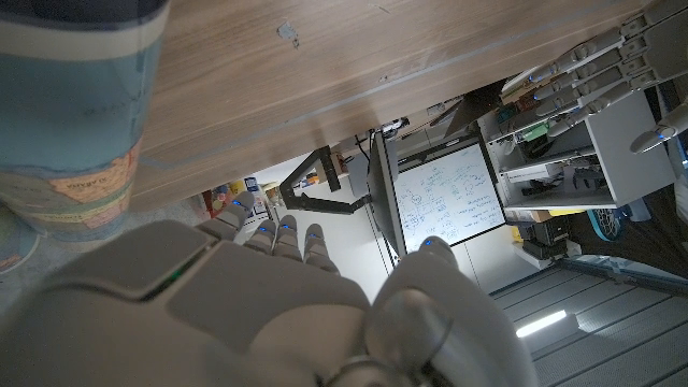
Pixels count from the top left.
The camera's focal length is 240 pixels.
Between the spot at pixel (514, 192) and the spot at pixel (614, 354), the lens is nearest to the spot at pixel (614, 354).
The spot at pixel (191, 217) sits 34.9 inches from the camera.
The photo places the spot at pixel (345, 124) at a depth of 22.7 inches.
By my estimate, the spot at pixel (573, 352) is 61.4 inches from the camera.
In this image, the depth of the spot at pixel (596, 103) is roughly 12.8 inches.
